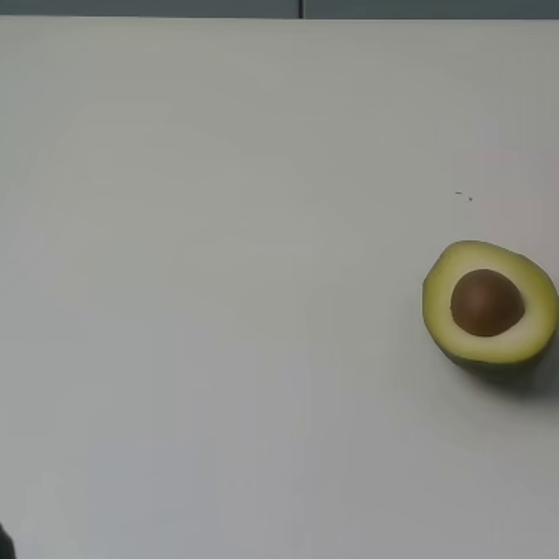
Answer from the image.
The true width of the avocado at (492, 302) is 6 centimetres.
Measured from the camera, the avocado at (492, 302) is 41 centimetres away.
